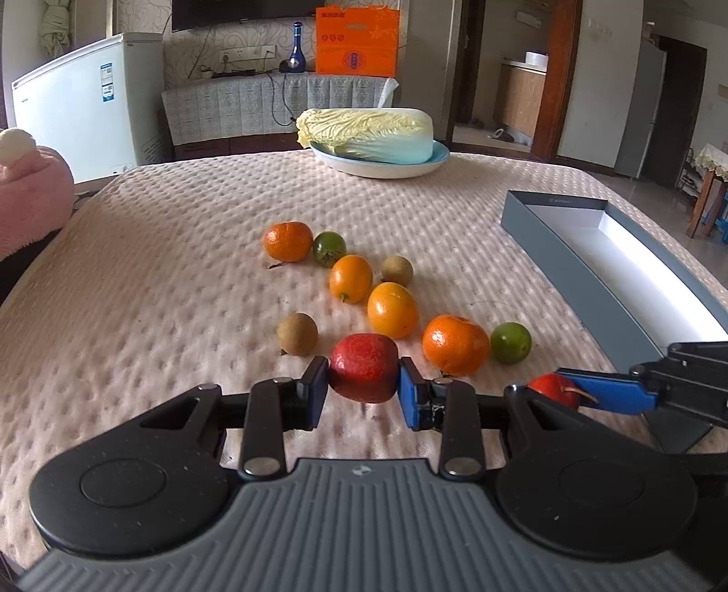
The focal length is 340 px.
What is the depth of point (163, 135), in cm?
157.2
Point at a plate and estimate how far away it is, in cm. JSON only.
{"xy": [347, 165], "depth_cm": 40.3}
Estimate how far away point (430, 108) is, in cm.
196.6
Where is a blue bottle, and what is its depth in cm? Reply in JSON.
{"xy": [296, 62], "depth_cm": 156.5}
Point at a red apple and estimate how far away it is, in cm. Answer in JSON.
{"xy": [365, 360], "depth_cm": 13.7}
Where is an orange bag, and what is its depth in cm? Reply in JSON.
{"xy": [357, 42], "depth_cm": 134.0}
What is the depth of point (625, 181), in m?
2.463
